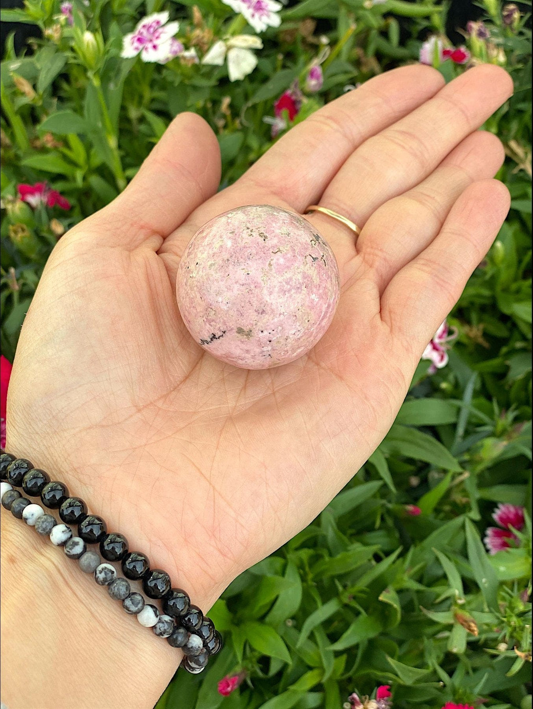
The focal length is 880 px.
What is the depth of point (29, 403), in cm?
22.6
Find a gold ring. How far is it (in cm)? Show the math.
Position in the image: (335, 217)
Opposite edges: (310, 205), (360, 229)
Span in the image = sqrt((360 - 310)^2 + (229 - 205)^2) = 55 px
True span: about 1.7 cm
Distance = focal length * true span / span in the image = 880 * 1.7 / 55 = 27.2 cm
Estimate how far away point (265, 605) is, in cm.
24.3
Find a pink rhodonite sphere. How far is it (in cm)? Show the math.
Position in the image: (258, 287)
Opposite edges: (221, 358), (293, 213)
Span in the image = sqrt((293 - 221)^2 + (358 - 213)^2) = 162 px
True span: about 4.1 cm
Distance = focal length * true span / span in the image = 880 * 4.1 / 162 = 22.3 cm
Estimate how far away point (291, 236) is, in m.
0.226
